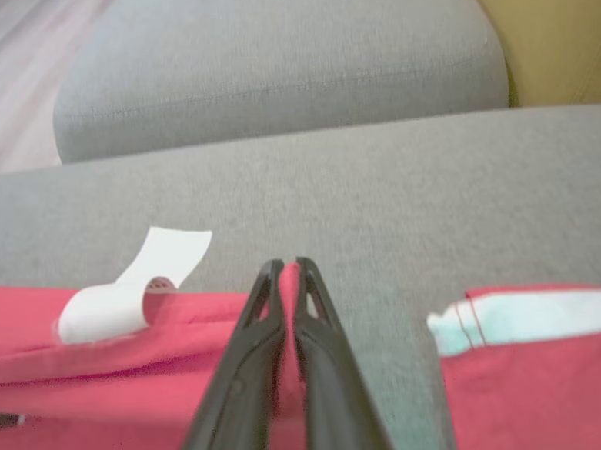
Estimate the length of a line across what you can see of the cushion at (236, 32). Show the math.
Real span ~ 49.8 cm
Edges: (80, 52), (476, 2)
Apparent span = sqrt((476 - 80)**2 + (52 - 2)**2) = 399 px
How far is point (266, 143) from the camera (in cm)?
31.1
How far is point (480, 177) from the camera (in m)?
0.237
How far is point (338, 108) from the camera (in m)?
0.405
